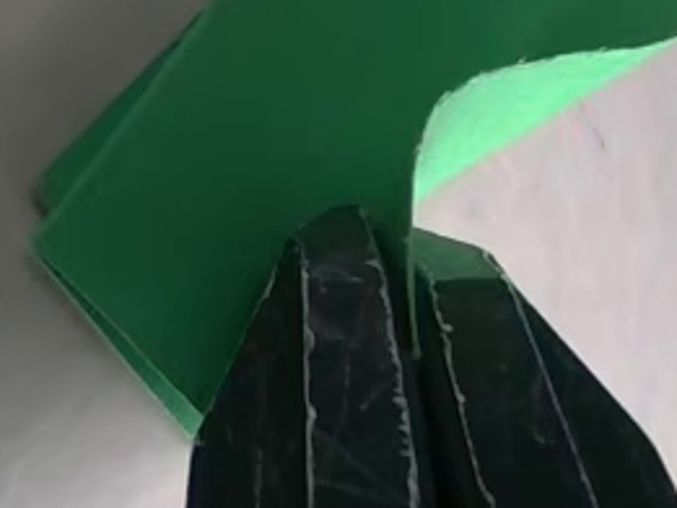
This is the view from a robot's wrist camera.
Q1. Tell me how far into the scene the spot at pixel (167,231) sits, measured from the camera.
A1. 97 mm

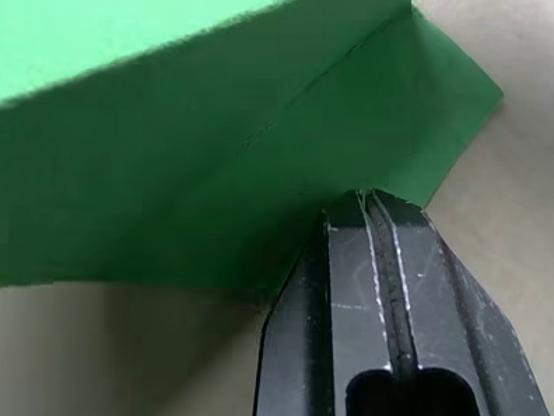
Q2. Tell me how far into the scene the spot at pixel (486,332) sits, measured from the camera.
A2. 62 mm

